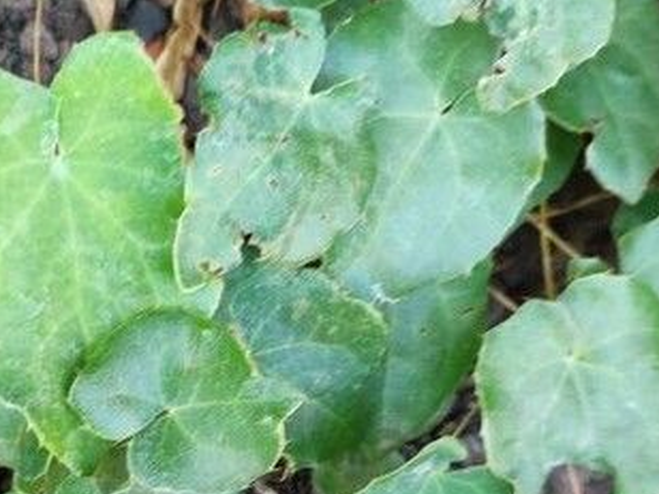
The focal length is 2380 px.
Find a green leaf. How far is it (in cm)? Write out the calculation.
Pixel: (43, 227)
Endpoints: (5, 403), (90, 39)
Size in pixels = √((90 - 5)² + (403 - 39)²) = 374 px
Actual size ≈ 6.5 cm
Depth = focal length × actual size / size in pixels = 2380 × 6.5 / 374 = 41.4 cm
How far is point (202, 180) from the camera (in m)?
0.430
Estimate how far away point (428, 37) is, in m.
0.444
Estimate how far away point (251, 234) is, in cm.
43.3
